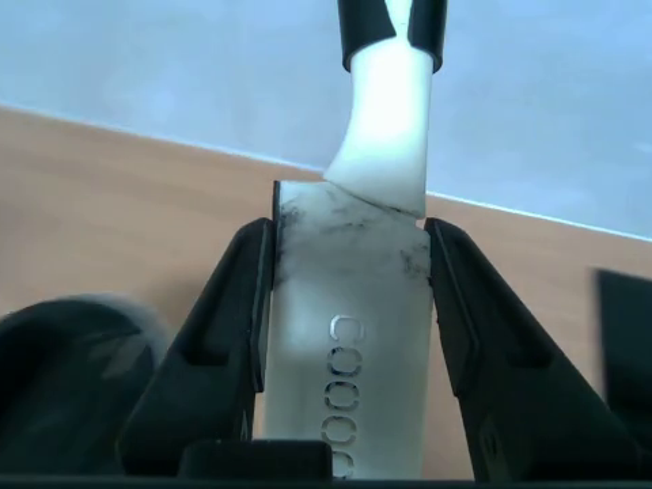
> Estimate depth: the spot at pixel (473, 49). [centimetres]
About 45.2 cm
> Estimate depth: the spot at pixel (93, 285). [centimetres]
About 52.3 cm
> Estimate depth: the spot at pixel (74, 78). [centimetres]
About 70.8 cm
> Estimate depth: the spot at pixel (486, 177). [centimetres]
About 54.7 cm
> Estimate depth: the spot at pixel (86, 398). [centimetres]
About 24.0 cm
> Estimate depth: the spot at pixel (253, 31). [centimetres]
About 53.0 cm
